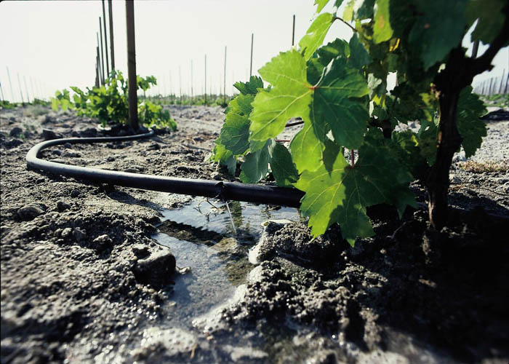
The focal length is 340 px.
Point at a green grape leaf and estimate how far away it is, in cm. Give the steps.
Position in the image: (354, 190)
Edge pixels: (305, 213), (403, 167)
Apparent size = √((403 - 305)² + (213 - 167)²) = 108 px
True size ≈ 11.1 cm
Distance = focal length × true size / apparent size = 340 × 11.1 / 108 = 34.9 cm
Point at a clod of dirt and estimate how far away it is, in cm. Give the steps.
Position in the image: (294, 244)
Edge pixels: (259, 241), (343, 247)
Apparent size = √((343 - 259)² + (247 - 241)²) = 84 px
True size ≈ 10.3 cm
Distance = focal length × true size / apparent size = 340 × 10.3 / 84 = 41.7 cm
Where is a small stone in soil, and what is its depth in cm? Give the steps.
Position in the image: (155, 268)
Edge pixels: (136, 279), (174, 258)
Apparent size = √((174 - 136)² + (279 - 258)²) = 43 px
True size ≈ 4.6 cm
Distance = focal length × true size / apparent size = 340 × 4.6 / 43 = 36.4 cm
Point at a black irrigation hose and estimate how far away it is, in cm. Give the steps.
Position in the image: (161, 181)
Edge pixels: (26, 155), (299, 203)
Apparent size = √((299 - 26)² + (203 - 155)²) = 277 px
True size ≈ 41.5 cm
Distance = focal length × true size / apparent size = 340 × 41.5 / 277 = 50.9 cm
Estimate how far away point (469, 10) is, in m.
0.25
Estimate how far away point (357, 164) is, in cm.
34.1
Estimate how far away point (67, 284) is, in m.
0.31
